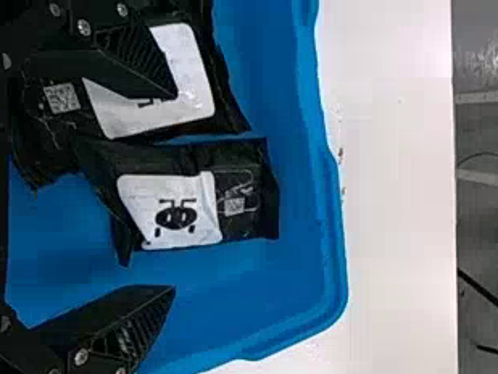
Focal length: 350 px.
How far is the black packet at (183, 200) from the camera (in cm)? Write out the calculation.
Physical size ≈ 11.0 cm
Opposite edges: (102, 200), (278, 200)
Apparent size = 278 − 102 = 176 px
Depth = focal length × physical size / apparent size = 350 × 11.0 / 176 = 21.9 cm
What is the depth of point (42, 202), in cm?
21.4
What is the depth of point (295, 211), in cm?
25.1
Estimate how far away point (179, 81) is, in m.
0.208
